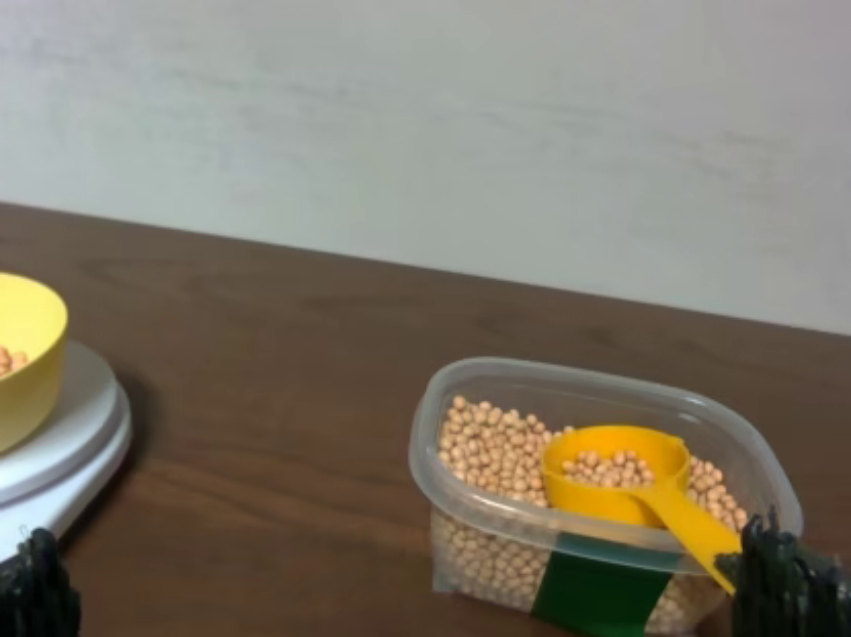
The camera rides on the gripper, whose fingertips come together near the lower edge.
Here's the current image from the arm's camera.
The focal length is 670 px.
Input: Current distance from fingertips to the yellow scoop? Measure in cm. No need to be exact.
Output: 20
